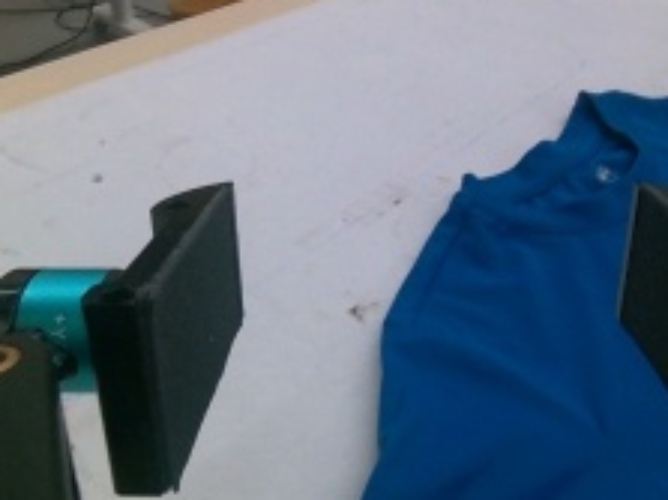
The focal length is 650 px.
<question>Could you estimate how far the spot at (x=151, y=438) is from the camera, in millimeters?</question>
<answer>Roughly 79 millimeters.</answer>
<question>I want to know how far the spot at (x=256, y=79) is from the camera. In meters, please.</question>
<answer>Roughly 0.412 meters.</answer>
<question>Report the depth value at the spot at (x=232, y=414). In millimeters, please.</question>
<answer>Roughly 232 millimeters.</answer>
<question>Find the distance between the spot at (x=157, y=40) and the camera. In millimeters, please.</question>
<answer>Roughly 452 millimeters.</answer>
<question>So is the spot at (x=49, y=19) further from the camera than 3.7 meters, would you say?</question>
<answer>No.</answer>
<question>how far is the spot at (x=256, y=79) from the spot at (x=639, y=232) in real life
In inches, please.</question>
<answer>Roughly 13.4 inches.</answer>
